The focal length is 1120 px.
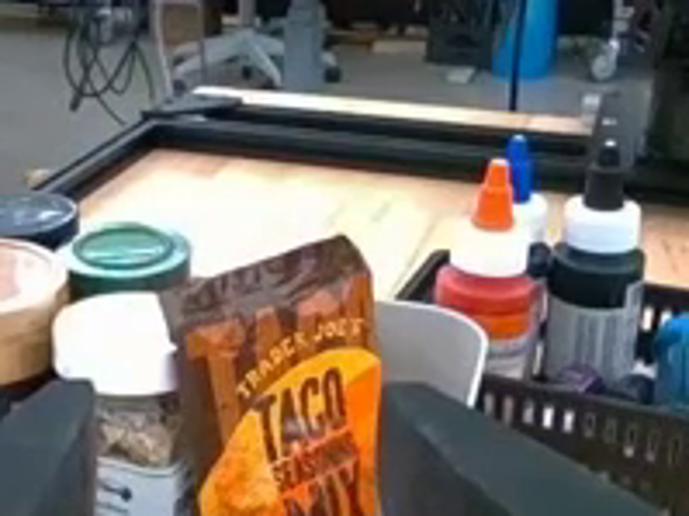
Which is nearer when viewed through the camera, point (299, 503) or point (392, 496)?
point (392, 496)

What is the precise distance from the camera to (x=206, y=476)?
307 mm

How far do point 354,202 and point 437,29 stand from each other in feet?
5.28

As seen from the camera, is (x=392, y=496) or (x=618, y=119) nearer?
(x=392, y=496)

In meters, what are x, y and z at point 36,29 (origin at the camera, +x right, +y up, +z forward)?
(-1.380, 1.023, 4.843)

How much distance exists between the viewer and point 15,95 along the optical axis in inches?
153.58

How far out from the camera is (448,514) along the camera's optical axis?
0.297ft

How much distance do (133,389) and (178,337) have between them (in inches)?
0.72

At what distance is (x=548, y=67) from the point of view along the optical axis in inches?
146.61

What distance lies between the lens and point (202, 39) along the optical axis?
13.584ft

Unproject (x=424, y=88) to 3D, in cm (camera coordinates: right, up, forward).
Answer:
(24.4, 56.8, 384.6)

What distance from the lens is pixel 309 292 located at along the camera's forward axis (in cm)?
31.9

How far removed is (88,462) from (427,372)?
0.30 metres

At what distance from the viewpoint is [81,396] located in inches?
3.93

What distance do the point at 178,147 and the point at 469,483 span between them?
0.75 m

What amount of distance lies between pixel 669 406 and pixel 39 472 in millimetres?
380

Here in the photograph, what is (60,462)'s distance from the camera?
0.08m

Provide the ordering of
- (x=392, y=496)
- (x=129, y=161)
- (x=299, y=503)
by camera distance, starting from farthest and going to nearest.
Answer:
(x=129, y=161), (x=299, y=503), (x=392, y=496)

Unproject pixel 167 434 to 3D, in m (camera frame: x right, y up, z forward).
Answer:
(-0.048, -0.047, 0.299)

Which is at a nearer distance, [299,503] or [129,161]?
[299,503]

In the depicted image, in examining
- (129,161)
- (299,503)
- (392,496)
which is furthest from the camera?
(129,161)

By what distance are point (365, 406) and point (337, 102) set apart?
610 mm

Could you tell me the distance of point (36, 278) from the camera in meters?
0.32
